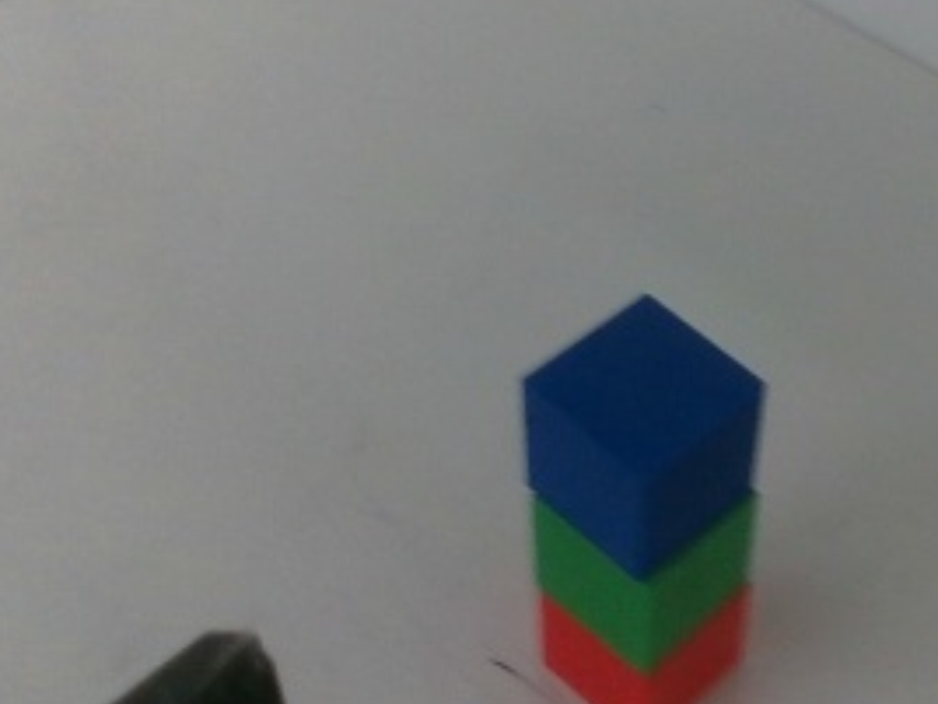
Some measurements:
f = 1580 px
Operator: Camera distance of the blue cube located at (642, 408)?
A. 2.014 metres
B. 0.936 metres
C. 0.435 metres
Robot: C. 0.435 metres
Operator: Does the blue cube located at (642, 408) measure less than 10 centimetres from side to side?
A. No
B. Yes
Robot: B. Yes
